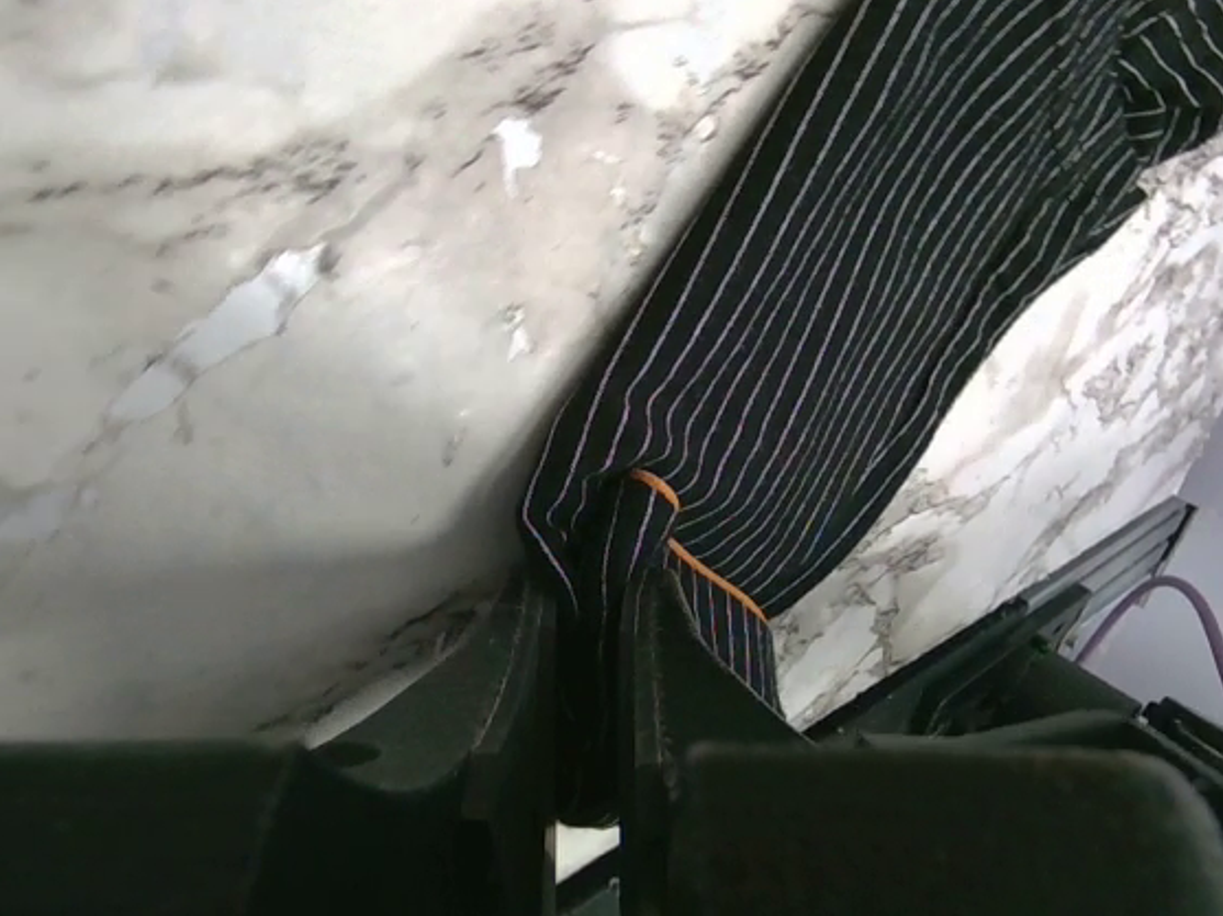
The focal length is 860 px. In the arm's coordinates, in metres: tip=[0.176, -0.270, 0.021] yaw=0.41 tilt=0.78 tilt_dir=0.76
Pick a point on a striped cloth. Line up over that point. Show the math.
Striped cloth: pixel (960, 143)
Going straight down, the gripper lands at: (557, 556)
Gap right in the image ≈ 0.101 m
Gap up in the image ≈ 0.056 m
Image right, in the arm's axes = (cos(yaw), sin(yaw)) = (cos(0.41), sin(0.41)) = (0.917, 0.399)
Image up, in the arm's axes = (-sin(yaw), cos(yaw)) = (-0.399, 0.917)
Move = gap right × image right + gap up × image up = 0.101 × (0.917, 0.399) + 0.056 × (-0.399, 0.917) = (0.070, 0.092) m
Target = tip + move = (0.176, -0.270) + (0.070, 0.092) = (0.246, -0.178) m
Length of the move = √(0.070² + 0.092²) = 0.116 m
Lined up to begin with (within 0.02 m)? 0.116 ≥ 0.02, so no
